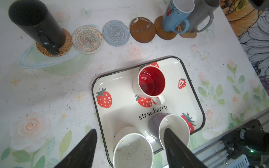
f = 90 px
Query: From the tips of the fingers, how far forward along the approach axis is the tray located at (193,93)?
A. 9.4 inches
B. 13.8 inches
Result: A. 9.4 inches
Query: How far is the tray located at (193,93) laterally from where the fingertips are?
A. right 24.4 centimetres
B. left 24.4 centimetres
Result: A. right 24.4 centimetres
